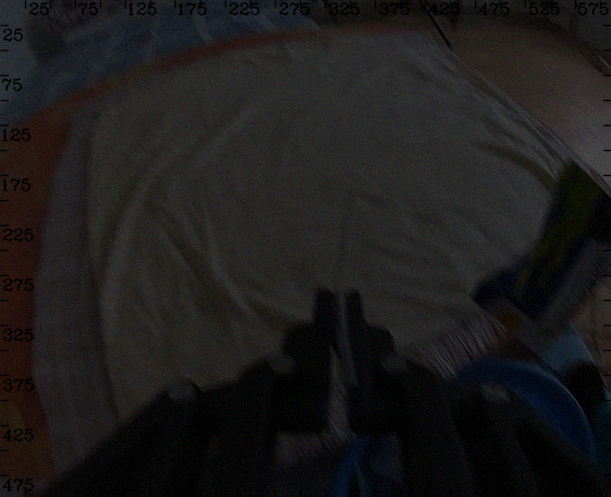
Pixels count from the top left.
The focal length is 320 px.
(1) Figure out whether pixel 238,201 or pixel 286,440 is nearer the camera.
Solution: Pixel 286,440 is closer.
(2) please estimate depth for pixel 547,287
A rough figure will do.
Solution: About 5in from the camera.
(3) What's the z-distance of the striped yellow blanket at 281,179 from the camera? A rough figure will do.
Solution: That's 11in.
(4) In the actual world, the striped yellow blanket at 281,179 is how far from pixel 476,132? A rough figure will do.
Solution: 10in
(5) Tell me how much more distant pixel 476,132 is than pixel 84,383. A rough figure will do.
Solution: 6in, approximately.
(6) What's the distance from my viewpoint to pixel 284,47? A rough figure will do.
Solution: 18in.
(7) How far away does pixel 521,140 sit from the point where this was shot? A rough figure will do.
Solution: About 13in from the camera.
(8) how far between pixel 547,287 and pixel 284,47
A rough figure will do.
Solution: Just about 19in.
